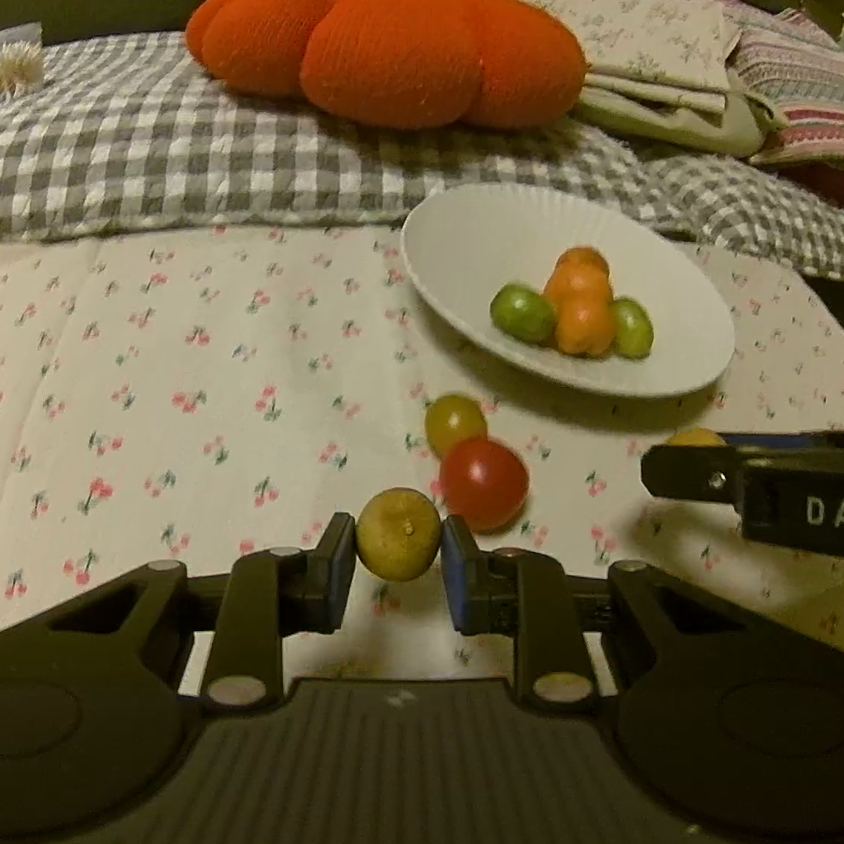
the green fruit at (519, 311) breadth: 1.4in
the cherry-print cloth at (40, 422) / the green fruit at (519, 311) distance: 9.8in
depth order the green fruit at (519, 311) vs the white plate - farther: the white plate
